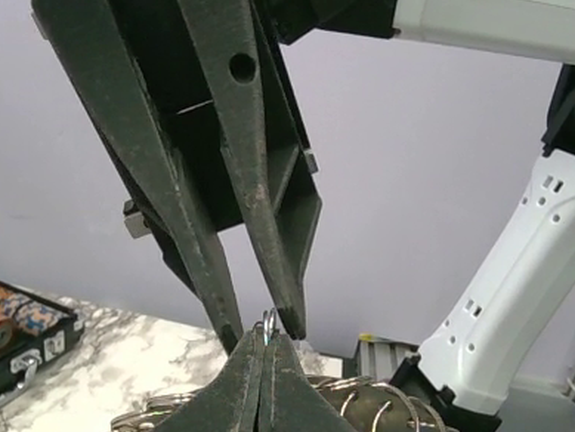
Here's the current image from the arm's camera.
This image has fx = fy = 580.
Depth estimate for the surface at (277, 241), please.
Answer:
0.164 metres.
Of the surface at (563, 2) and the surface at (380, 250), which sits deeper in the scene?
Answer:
The surface at (380, 250).
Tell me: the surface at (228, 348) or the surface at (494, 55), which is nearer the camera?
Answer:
The surface at (228, 348).
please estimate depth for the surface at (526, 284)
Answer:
0.404 metres.
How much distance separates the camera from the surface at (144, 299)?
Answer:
0.791 metres.
